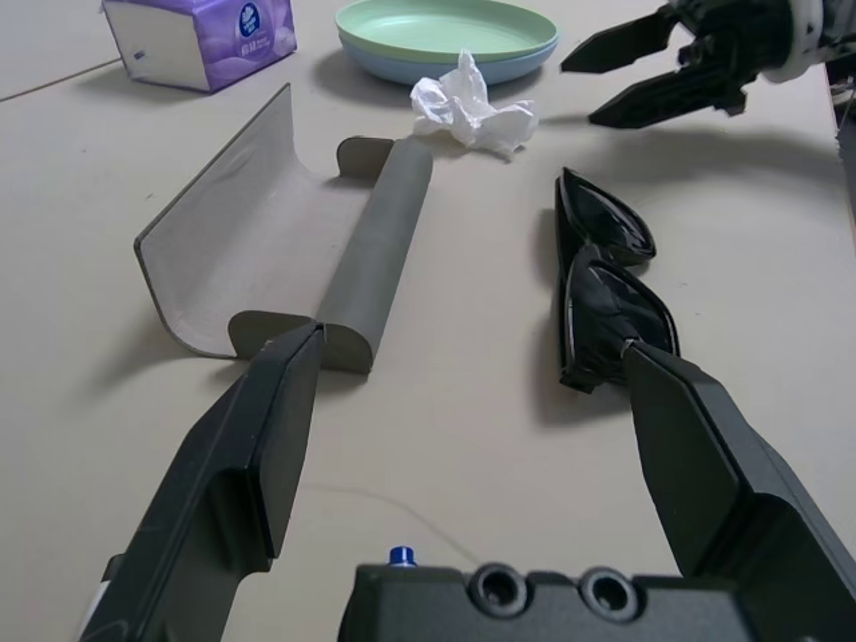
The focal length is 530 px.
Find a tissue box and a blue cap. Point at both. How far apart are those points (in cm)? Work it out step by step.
Tissue box: at (201, 46), depth ~ 39.8 cm
Blue cap: at (403, 555), depth ~ 15.9 cm
Gap in the image plane ~ 32.5 cm
Depth gap = 39.8 - 15.9 = 23.9 cm
Distance = sqrt(gap in the image plane**2 + depth gap**2) = sqrt(32.5**2 + 23.9**2) = 40.3 cm
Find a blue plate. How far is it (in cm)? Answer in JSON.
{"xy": [403, 72], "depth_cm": 41.0}
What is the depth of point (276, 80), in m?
0.443
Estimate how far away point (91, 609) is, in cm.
15.4
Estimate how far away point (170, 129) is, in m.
0.380
